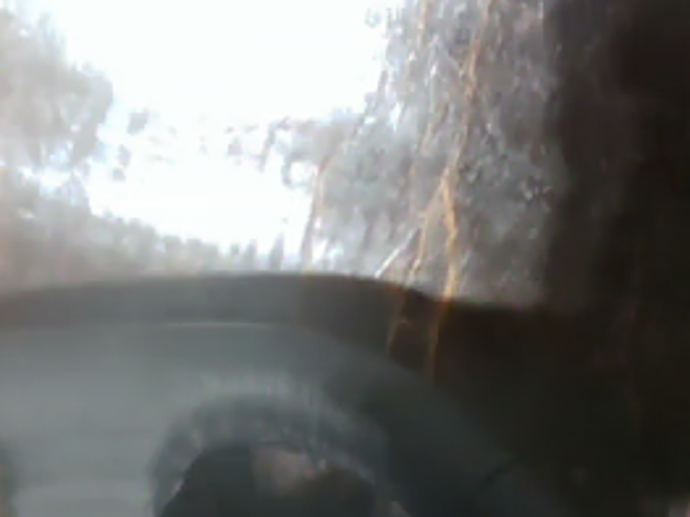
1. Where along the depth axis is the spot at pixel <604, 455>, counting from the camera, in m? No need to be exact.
0.40 m
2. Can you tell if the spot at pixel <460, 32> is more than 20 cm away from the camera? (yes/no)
yes
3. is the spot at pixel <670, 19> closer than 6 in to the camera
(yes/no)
no
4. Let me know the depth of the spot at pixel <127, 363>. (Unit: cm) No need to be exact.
30 cm
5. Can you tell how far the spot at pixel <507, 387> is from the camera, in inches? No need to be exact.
15 in
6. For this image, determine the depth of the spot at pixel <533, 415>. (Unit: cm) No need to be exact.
39 cm
